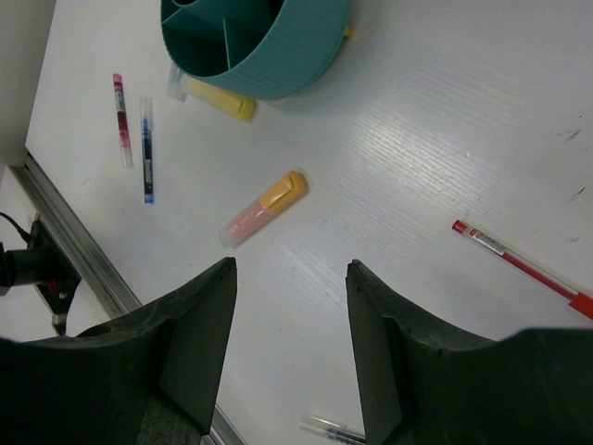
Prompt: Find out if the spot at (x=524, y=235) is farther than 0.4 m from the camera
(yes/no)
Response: no

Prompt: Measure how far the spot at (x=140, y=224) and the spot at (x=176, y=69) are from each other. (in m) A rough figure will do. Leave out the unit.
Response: 0.21

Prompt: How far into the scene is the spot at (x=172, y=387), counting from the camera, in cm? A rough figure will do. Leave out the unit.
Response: 8

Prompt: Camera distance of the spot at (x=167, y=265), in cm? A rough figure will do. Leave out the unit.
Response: 46

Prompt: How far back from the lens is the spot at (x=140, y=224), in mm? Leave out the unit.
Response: 498

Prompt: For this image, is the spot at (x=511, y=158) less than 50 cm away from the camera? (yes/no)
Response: yes

